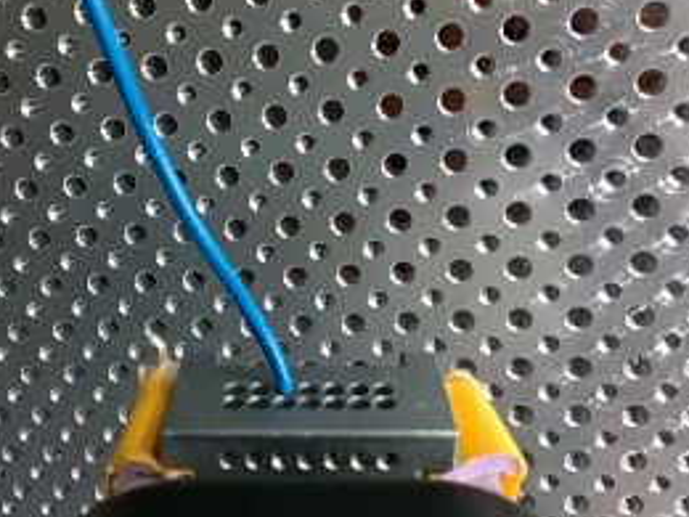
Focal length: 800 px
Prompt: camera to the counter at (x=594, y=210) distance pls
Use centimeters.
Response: 27.5 cm.

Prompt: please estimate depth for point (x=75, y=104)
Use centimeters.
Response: 28.5 cm.

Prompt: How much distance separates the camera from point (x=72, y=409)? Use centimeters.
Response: 33.4 cm.

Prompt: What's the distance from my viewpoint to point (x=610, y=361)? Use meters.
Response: 0.294 m.

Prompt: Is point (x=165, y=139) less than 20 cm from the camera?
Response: No.

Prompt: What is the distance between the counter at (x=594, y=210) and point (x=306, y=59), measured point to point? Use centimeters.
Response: 10.9 cm.

